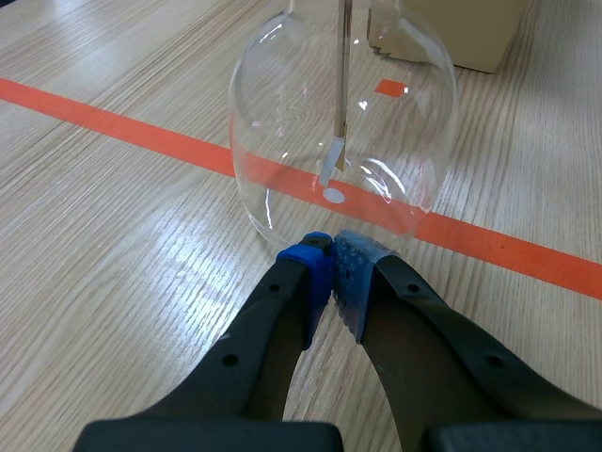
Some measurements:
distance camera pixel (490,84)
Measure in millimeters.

Roughly 261 mm.

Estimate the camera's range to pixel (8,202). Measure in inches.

Looks like 8.1 in.

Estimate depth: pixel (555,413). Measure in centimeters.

6.4 cm or so.

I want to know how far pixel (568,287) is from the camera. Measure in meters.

Roughly 0.166 m from the viewpoint.

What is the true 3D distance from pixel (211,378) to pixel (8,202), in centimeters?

I'd say 20.3 cm.

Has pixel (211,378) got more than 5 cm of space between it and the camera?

Yes

